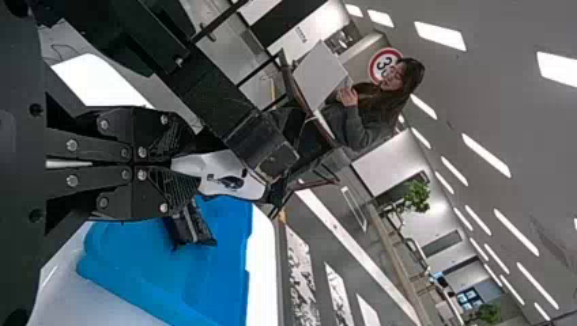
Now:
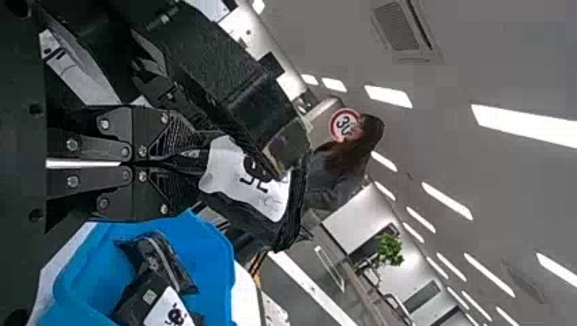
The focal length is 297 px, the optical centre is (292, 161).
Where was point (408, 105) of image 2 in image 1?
[462, 47]
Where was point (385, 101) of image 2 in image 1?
[436, 41]
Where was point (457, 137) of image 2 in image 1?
[512, 88]
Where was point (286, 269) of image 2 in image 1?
[311, 206]
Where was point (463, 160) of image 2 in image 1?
[513, 114]
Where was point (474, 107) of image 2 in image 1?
[539, 56]
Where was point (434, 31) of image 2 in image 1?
out of view
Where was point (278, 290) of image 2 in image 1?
[301, 225]
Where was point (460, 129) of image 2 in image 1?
[517, 79]
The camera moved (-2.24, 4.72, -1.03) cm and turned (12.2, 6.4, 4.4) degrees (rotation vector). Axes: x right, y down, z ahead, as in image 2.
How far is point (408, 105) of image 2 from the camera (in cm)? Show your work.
Same point in image 1: (462, 47)
Lens distortion: small
Without the rotation = (462, 47) rotated by (-12.2, -6.4, -4.4) degrees = (406, 109)
Shift in y = 109 − 105 = 4 px, too small to triangulate
Depth by eye ≈ 395.7 cm
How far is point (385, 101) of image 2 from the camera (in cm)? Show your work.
Same point in image 1: (436, 41)
Lens distortion: small
Without the rotation = (436, 41) rotated by (-12.2, -6.4, -4.4) degrees = (383, 105)
Shift in y = 105 − 101 = 4 px, too small to triangulate
Depth by eye ≈ 444.0 cm
